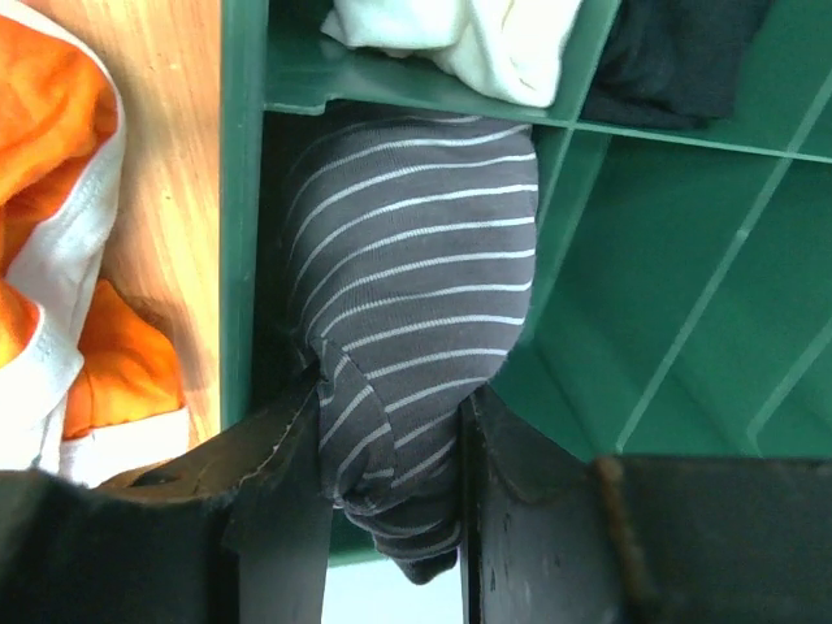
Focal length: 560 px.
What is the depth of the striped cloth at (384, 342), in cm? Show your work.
Real span ≈ 4.4 cm
Opposite edges: (295, 331), (505, 357)
Span in pixels = sqrt((505 - 295)^2 + (357 - 331)^2) = 212 px
Depth = focal length * real span / span in pixels = 560 * 4.4 / 212 = 11.6 cm
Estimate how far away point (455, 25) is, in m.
0.110
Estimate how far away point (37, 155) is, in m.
0.121
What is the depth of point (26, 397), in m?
0.131
